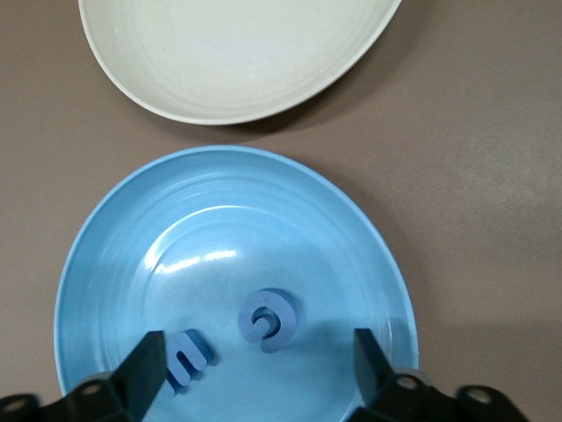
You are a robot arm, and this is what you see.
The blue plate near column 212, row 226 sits 71 millimetres from the gripper's fingertips.
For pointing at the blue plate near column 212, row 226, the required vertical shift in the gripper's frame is up.
